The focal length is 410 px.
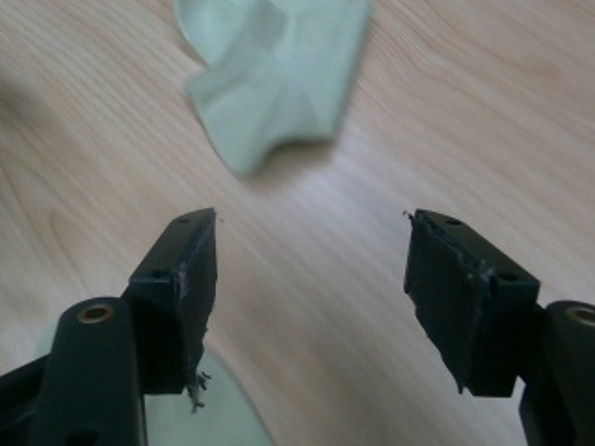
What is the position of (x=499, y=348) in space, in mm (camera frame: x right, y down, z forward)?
(36, 23, 75)

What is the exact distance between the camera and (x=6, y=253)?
167mm

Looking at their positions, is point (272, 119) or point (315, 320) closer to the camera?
point (315, 320)

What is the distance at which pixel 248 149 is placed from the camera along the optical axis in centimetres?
18.7

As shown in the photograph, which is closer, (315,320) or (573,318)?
(573,318)

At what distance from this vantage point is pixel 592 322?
2.72 inches

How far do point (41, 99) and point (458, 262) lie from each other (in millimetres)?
210

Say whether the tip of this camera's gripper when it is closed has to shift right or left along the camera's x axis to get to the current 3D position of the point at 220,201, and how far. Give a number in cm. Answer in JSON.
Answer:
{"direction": "left", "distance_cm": 3.6}

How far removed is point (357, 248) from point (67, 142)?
0.478 ft

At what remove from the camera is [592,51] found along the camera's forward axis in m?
0.215

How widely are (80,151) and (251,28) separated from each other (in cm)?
10.3

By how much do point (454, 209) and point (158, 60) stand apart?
163 millimetres

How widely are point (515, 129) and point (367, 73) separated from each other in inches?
2.97

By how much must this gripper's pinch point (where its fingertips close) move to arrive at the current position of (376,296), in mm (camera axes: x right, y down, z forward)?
(30, 23, 54)

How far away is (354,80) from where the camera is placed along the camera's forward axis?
0.669 ft

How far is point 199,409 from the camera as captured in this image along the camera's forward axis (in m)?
0.145

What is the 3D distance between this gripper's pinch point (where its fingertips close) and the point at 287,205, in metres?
0.069

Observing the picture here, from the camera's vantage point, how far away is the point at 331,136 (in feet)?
0.613

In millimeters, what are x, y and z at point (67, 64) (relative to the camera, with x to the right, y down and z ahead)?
(-121, -84, 204)

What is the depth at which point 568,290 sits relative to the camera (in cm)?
17.0

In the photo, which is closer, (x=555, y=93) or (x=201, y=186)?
(x=201, y=186)

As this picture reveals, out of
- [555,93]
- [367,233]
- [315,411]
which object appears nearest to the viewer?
[315,411]

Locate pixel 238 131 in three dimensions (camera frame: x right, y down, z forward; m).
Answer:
(-0.028, -0.043, 0.189)

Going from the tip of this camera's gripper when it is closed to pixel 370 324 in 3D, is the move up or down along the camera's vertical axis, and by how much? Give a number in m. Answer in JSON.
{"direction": "down", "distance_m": 0.034}

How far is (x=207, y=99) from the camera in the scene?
0.193 m

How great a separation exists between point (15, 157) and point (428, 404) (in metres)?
0.211

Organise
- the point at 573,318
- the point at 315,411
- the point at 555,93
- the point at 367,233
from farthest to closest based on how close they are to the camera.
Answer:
the point at 555,93 → the point at 367,233 → the point at 315,411 → the point at 573,318
